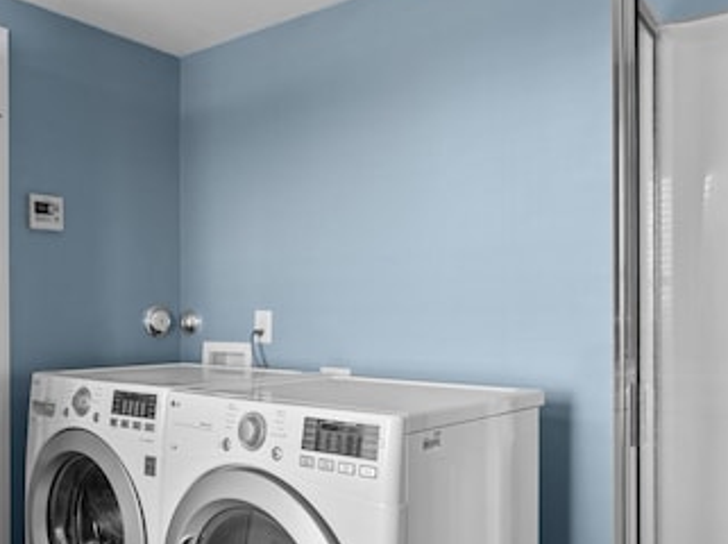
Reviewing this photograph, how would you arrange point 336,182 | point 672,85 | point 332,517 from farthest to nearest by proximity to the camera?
1. point 336,182
2. point 672,85
3. point 332,517

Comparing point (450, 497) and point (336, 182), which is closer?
point (450, 497)

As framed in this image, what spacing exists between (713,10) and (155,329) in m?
1.90

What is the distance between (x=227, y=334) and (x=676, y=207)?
5.46ft

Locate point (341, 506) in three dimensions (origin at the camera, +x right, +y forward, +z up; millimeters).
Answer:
(-45, 1250, -436)

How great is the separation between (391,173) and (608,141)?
0.64 m

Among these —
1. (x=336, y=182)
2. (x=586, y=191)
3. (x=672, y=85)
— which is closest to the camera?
(x=672, y=85)

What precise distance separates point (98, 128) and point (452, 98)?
1.28 metres

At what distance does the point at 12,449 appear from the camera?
6.90 feet

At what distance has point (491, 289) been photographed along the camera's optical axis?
6.81 ft

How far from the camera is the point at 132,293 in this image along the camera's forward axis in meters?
2.57

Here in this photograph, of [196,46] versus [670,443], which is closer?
[670,443]

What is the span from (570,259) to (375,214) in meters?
0.63

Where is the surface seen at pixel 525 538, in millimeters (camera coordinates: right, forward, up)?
(368, 1652, -631)

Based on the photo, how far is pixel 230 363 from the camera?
2.57 metres

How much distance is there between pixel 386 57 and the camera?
7.65 feet

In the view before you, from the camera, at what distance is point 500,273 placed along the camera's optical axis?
2.07 m

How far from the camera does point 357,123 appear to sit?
7.77 ft

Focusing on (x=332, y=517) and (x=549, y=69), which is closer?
(x=332, y=517)

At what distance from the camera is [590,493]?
189 centimetres

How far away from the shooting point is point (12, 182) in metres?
2.18

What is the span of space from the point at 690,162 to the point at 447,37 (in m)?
0.99

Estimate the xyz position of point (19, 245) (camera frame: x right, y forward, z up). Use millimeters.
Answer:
(-1165, 2183, 90)
